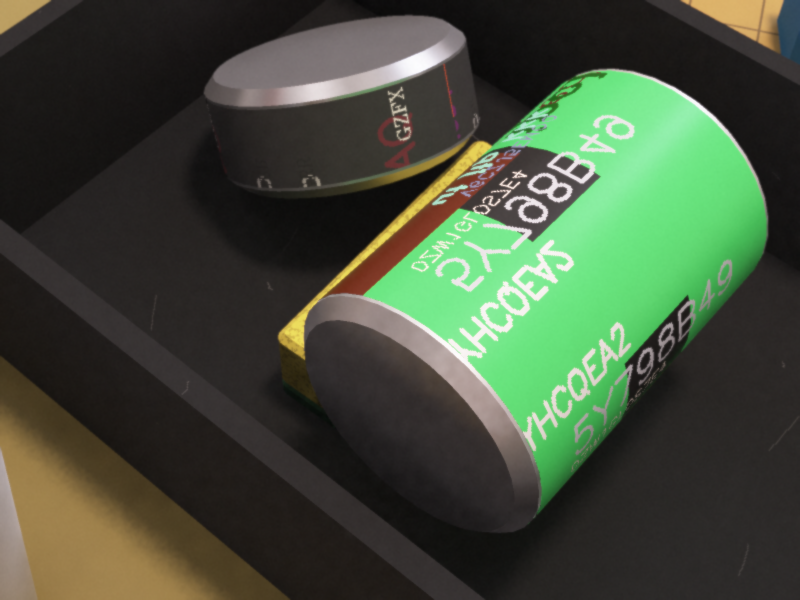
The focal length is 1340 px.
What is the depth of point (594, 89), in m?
0.349
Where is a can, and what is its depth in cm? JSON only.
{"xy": [343, 106], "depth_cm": 38.9}
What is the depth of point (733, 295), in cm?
43.5
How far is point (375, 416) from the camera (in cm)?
32.9
